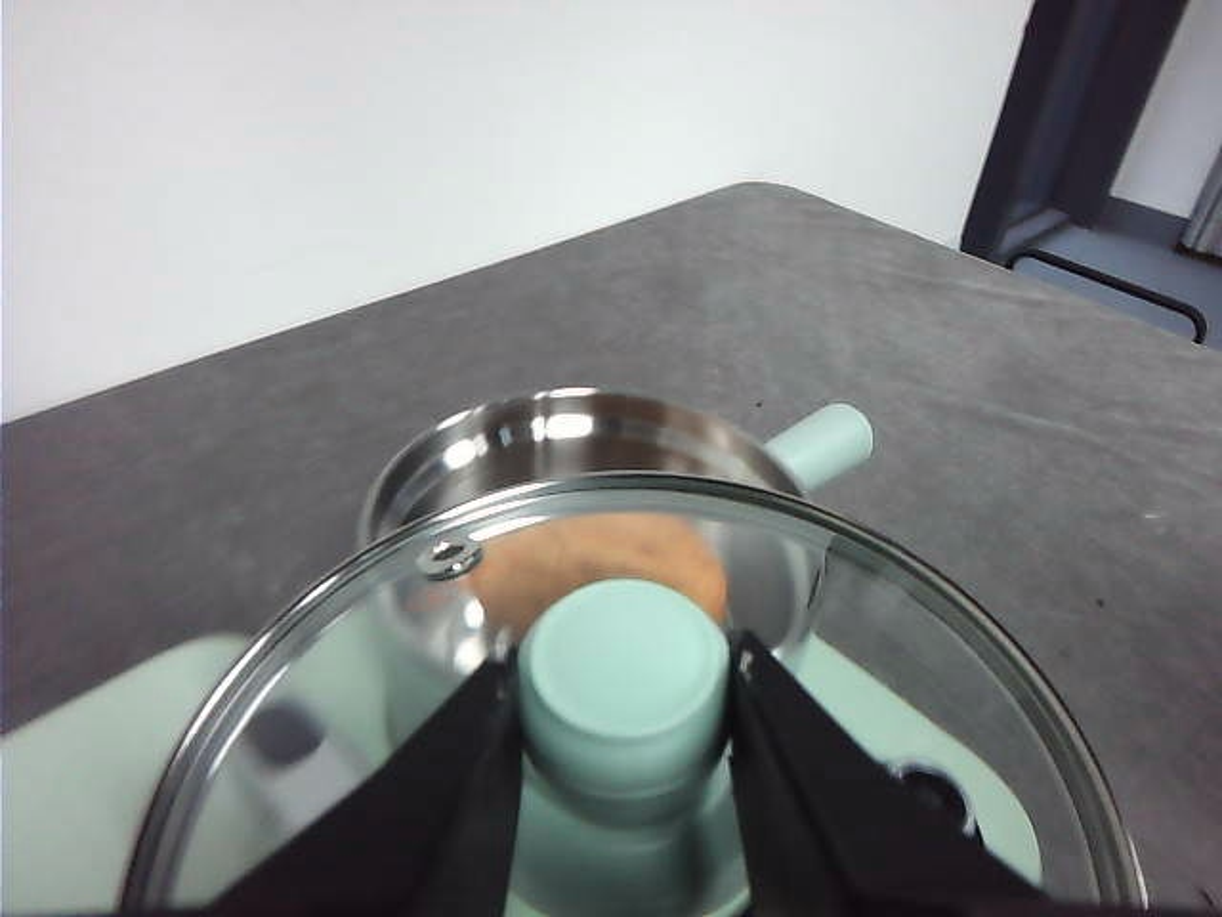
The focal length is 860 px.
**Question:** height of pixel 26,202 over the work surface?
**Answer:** 126 millimetres.

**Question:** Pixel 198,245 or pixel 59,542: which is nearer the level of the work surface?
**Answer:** Pixel 59,542.

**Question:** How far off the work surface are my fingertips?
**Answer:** 240 millimetres.

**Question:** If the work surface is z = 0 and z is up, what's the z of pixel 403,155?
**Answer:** 107 millimetres.

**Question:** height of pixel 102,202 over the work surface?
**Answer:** 116 millimetres.

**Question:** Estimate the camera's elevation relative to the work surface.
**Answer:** 339 millimetres.

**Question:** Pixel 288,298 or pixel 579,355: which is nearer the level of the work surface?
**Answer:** Pixel 579,355.

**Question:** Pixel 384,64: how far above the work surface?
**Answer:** 170 millimetres.

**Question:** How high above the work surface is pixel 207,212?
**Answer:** 97 millimetres.

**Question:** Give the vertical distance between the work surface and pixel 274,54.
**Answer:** 185 millimetres.

